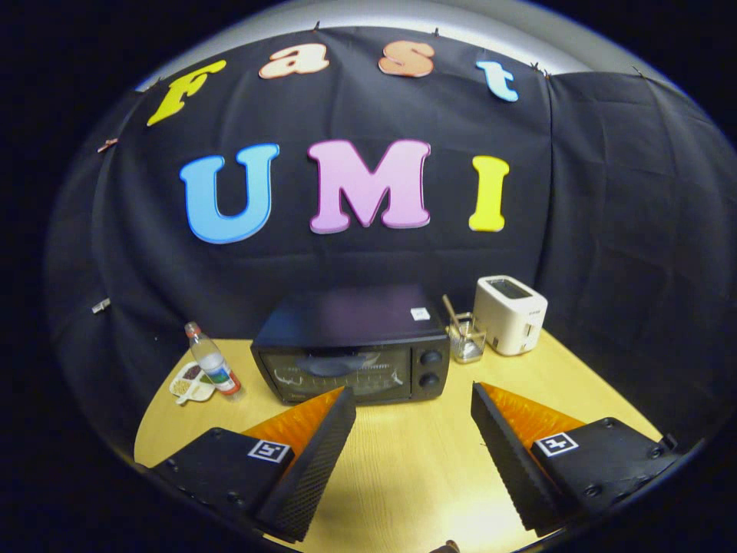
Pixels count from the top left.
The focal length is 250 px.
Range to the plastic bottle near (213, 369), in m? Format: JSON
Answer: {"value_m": 0.388}
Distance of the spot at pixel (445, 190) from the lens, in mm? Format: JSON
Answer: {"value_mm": 760}
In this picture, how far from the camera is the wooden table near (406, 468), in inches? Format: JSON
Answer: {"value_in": 11.2}
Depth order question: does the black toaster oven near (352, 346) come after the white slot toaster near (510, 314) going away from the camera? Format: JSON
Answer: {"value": false}
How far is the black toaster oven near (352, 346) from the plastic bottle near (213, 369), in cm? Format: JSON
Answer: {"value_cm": 29.9}
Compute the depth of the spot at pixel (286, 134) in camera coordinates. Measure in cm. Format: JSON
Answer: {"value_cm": 62.0}
